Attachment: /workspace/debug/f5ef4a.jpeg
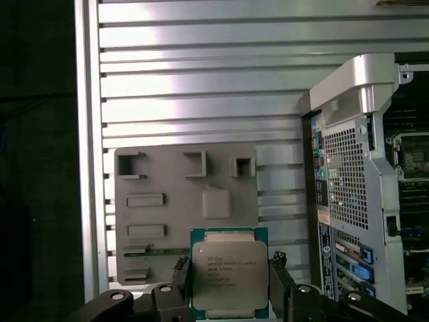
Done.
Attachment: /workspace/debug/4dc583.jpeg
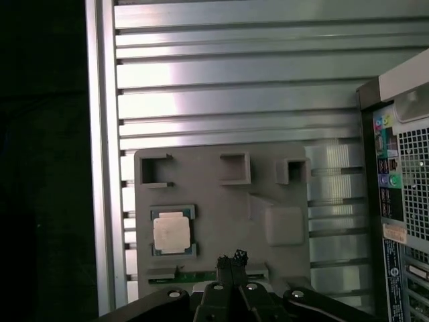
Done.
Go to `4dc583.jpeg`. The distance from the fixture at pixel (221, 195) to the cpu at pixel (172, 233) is 7.5 cm.
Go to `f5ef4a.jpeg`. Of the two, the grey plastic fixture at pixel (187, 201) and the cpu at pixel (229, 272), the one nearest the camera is the cpu.
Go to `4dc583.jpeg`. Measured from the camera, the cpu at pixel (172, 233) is 31.8 cm away.
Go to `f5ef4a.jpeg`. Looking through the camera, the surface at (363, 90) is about 26.3 cm away.
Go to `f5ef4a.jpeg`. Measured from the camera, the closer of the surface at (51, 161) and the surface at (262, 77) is the surface at (262, 77).
